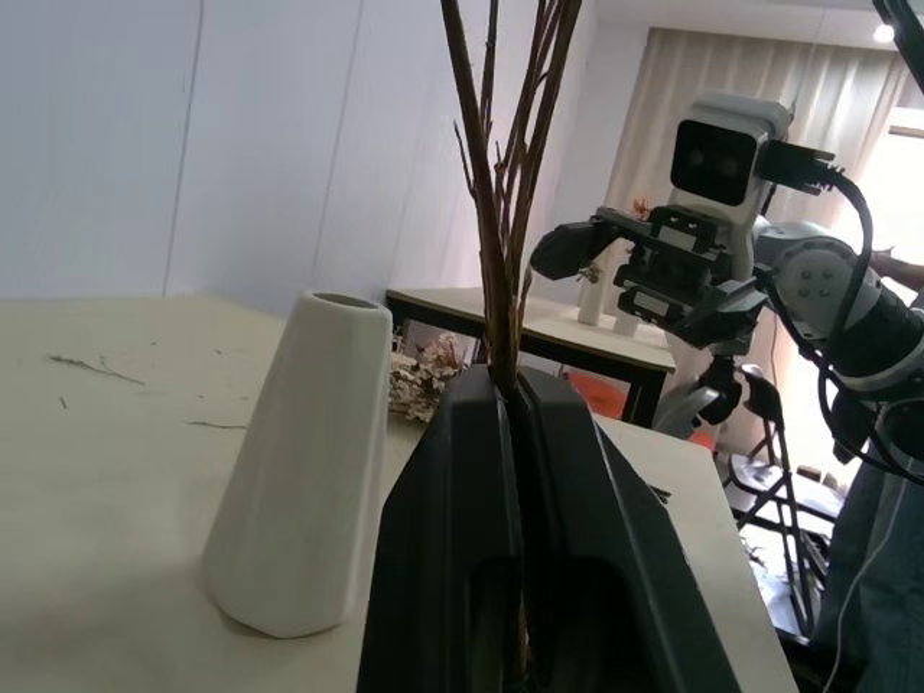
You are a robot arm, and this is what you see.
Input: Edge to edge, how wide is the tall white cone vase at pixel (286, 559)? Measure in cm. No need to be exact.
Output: 7cm
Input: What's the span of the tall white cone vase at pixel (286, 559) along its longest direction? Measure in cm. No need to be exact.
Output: 15cm
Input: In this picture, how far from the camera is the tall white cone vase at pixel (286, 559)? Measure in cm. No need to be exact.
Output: 25cm
